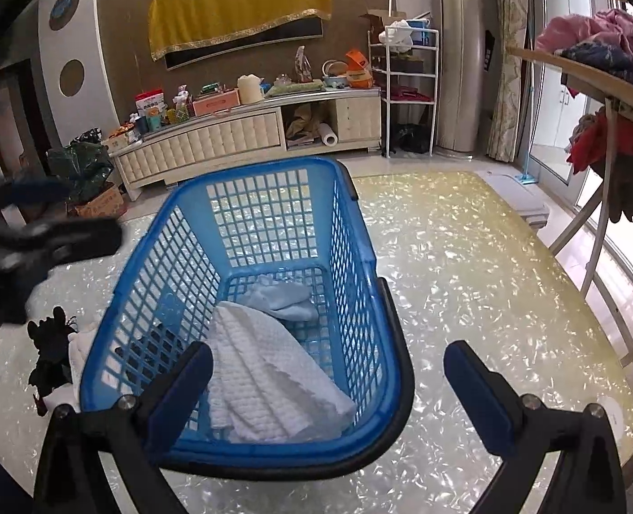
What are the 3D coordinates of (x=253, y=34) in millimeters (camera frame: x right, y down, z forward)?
(-405, -1365, 1245)

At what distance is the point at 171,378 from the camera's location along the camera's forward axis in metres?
0.076

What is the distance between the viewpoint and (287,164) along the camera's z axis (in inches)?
10.65

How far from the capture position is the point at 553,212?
1.081 m

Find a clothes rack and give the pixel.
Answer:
[605,101]

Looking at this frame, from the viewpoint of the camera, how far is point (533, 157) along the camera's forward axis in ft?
4.299

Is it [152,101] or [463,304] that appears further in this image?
[152,101]

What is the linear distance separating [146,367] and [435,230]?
0.382m

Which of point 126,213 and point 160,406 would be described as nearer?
point 160,406

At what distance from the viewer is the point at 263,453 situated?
0.083 m

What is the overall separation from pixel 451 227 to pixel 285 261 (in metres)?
0.246

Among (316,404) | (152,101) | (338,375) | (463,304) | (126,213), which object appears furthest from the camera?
(126,213)

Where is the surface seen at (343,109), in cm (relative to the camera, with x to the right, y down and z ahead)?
(14.9, -85.3, 142.2)

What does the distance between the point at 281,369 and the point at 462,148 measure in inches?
72.27

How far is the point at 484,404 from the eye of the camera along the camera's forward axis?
0.066 metres

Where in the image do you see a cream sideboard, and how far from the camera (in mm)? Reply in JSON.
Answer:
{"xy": [237, 137], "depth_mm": 1456}

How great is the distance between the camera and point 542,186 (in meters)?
1.274

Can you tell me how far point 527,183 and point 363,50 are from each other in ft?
4.412

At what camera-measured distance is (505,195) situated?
58.8cm
